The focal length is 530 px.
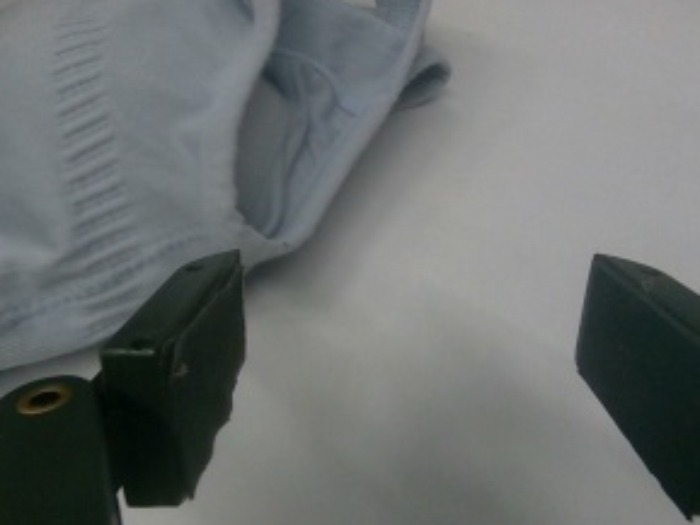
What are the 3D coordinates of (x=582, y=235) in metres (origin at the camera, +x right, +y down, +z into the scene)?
(0.092, -0.011, 0.207)

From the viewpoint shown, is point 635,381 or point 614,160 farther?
point 614,160

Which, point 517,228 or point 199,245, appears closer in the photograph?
point 199,245

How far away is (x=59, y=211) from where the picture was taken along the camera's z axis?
153mm

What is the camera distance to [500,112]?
0.250m

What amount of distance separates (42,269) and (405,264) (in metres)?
0.120

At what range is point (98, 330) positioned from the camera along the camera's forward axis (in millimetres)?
165

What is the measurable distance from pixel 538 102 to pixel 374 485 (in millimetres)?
193

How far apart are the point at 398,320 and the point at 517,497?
6.7 centimetres

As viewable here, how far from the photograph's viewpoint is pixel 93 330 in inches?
6.48

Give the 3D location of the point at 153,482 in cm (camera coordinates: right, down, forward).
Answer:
(-2.6, 2.9, 7.0)

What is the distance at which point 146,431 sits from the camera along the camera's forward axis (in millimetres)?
67

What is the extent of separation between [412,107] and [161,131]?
132 millimetres

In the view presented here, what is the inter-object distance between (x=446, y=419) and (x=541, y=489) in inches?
1.32

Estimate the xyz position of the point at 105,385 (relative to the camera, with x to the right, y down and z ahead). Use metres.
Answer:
(-0.031, 0.016, 0.067)

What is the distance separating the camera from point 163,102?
6.42 inches

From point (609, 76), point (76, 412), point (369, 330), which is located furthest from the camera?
point (609, 76)

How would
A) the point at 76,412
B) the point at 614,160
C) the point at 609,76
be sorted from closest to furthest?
the point at 76,412 < the point at 614,160 < the point at 609,76

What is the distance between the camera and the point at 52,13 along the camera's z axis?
0.578 feet

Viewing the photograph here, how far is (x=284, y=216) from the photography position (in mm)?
183

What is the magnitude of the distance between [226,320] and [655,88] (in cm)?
26.5

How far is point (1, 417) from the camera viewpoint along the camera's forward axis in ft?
0.206

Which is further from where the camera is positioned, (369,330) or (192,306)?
(369,330)
